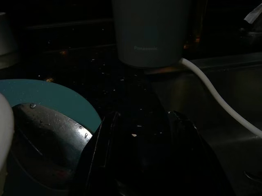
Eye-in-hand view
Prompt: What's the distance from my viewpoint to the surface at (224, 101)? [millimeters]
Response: 316 mm

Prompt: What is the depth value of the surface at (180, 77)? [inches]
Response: 12.0 in

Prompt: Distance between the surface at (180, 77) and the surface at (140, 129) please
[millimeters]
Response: 180 mm

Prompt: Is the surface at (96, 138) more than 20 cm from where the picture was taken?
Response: no

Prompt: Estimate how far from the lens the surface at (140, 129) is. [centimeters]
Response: 15.7 cm

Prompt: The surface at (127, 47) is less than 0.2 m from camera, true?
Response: no

